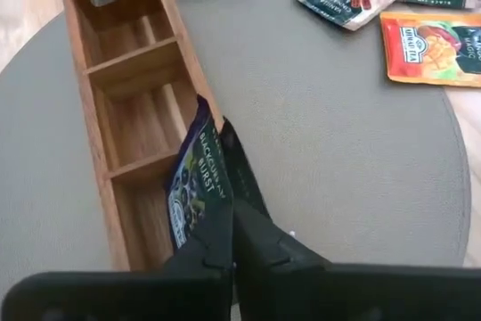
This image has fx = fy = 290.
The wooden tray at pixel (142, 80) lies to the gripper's left.
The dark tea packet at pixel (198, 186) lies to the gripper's left.
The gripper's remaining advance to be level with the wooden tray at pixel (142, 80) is 12.3 cm.
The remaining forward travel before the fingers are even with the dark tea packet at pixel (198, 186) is 2.2 cm.
